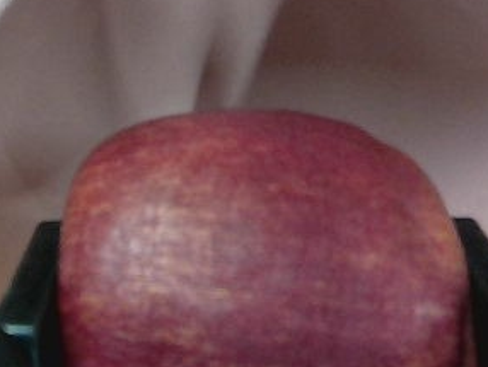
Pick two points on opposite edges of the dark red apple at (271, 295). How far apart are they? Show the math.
Physical span ≈ 6.6 cm
Edges: (57, 295), (470, 295)
Span in the image = 470 − 57 = 413 px
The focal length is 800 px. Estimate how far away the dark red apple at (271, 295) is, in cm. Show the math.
Depth = focal length × physical span / span in the image = 800 × 6.6 / 413 = 12.8 cm
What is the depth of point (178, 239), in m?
0.122
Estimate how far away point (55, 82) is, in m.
0.195
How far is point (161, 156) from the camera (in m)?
0.134
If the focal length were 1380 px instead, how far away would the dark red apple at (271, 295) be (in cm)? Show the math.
Depth = focal length × physical span / span in the image = 1380 × 6.6 / 413 = 22.1 cm
